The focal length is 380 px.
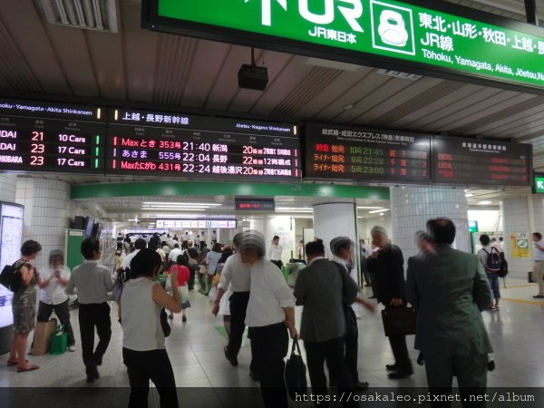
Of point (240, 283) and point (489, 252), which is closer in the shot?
point (240, 283)

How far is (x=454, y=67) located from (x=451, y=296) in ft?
4.82

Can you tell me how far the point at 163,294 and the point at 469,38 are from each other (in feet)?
8.86

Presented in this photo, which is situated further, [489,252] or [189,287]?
[189,287]

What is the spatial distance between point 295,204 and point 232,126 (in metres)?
9.95

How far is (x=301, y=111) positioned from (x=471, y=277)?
2708 mm

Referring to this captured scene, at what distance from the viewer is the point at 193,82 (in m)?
3.76

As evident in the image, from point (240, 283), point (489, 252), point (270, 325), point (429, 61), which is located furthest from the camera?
point (489, 252)

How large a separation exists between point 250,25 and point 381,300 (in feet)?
11.0

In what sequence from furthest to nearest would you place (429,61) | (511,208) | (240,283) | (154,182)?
(511,208) → (154,182) → (240,283) → (429,61)

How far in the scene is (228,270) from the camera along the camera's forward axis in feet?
14.9

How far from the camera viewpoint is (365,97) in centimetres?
419

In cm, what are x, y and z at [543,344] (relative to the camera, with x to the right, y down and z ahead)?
(378, 196, 533)

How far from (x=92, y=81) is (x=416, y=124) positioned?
3.82 meters

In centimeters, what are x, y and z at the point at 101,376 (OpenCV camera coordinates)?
(-195, 197, 437)

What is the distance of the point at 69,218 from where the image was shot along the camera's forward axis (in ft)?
34.0

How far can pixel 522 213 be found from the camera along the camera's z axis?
46.8 ft

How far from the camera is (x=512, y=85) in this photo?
2.57 m

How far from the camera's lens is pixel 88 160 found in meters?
3.73

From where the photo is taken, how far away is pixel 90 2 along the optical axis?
8.31ft

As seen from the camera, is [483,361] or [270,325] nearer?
[483,361]

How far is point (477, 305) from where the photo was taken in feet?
8.75

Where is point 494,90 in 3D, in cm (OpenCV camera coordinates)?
(237, -121, 408)
